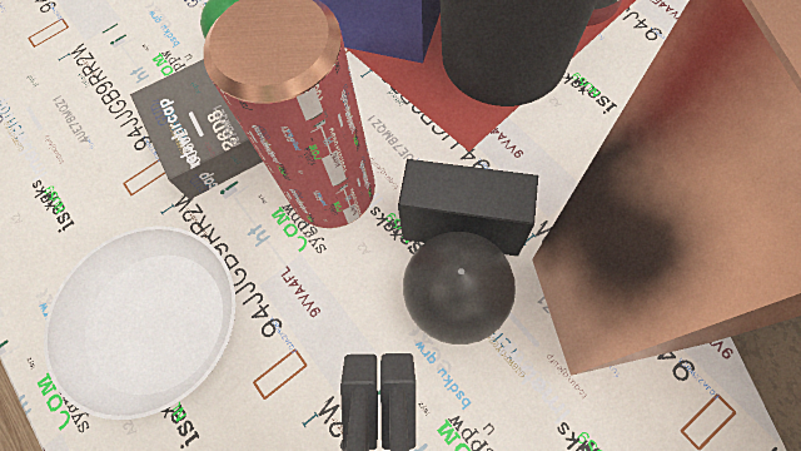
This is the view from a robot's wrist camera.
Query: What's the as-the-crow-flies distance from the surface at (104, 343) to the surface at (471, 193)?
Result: 21.7 cm
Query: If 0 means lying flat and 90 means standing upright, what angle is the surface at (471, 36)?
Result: 88°
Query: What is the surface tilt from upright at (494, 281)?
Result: 55°
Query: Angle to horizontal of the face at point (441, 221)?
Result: 90°
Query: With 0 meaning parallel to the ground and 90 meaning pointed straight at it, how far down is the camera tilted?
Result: 68°
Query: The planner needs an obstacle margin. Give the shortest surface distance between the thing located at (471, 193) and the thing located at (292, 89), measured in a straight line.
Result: 2.2 cm
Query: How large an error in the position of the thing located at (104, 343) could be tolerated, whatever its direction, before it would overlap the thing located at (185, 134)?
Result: 2.5 cm
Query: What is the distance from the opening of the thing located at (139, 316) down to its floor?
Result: 1.5 cm
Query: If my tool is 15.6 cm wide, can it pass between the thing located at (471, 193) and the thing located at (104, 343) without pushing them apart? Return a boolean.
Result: false
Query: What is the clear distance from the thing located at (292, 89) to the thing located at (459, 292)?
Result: 4.6 cm
